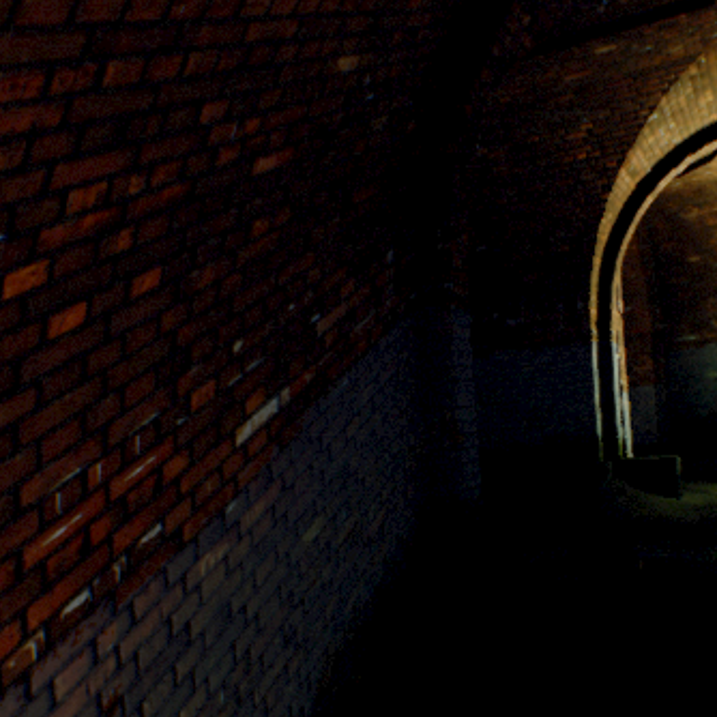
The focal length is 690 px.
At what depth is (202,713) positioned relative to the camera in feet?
8.82

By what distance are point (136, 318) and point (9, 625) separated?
40.8 inches

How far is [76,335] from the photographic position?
2340 millimetres

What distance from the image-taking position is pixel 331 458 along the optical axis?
3585mm

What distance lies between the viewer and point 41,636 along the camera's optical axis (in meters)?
2.21

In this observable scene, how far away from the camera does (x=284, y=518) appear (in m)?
3.22

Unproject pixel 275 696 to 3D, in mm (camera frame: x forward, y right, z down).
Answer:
(3033, -360, 1522)

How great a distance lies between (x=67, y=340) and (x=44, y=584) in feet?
2.47

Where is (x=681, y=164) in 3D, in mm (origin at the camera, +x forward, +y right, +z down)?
(8362, 4076, -2418)

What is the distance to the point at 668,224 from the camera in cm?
1175

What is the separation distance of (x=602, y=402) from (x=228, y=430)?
691 cm

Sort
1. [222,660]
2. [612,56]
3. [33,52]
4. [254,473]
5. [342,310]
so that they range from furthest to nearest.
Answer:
[612,56] → [342,310] → [254,473] → [222,660] → [33,52]

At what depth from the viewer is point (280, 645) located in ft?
10.2

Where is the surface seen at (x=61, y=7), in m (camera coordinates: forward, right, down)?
(1.88, -0.68, -0.82)

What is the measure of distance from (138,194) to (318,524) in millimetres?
1756

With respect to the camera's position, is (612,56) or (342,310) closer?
(342,310)

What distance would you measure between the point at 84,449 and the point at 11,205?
78 centimetres

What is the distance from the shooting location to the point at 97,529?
241 centimetres

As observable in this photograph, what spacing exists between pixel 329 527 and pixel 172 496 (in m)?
1.04

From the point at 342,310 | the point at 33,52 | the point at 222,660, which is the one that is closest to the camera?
the point at 33,52

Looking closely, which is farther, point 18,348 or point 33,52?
point 18,348

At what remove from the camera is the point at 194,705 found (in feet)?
8.73
